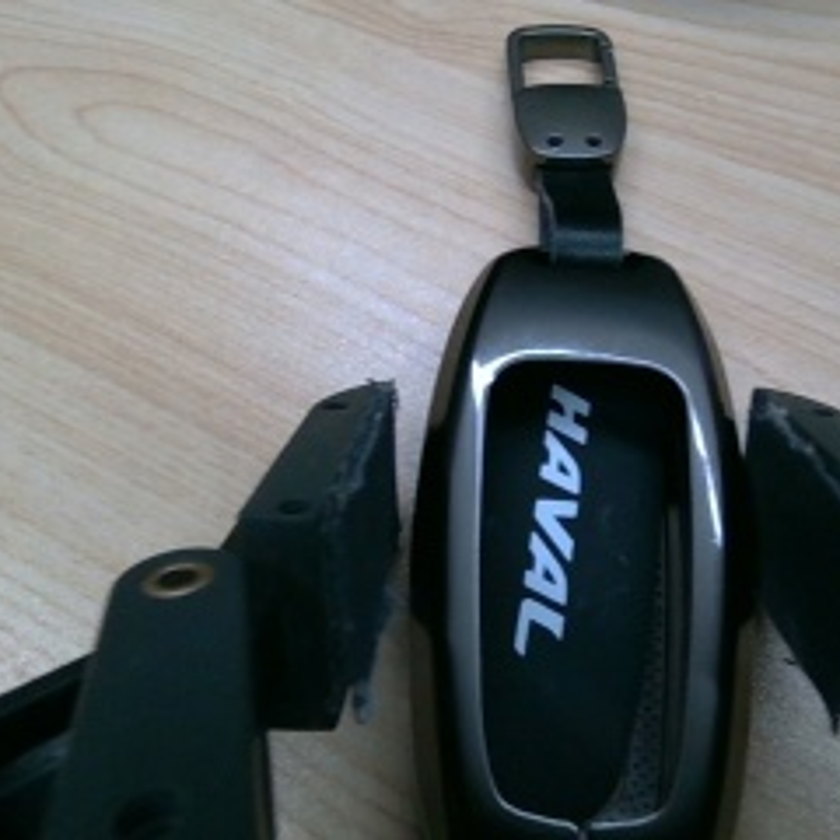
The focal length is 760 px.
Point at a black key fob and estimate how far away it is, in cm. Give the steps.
Location: (582, 582)
Edges: (430, 435), (734, 430)
Apparent size = √((734 - 430)² + (435 - 430)²) = 304 px
Physical size ≈ 3.4 cm
Distance from the camera = focal length · physical size / apparent size = 760 · 3.4 / 304 = 8.5 cm
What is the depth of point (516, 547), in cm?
8.4
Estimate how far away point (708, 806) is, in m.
0.07
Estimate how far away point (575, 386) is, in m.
0.09
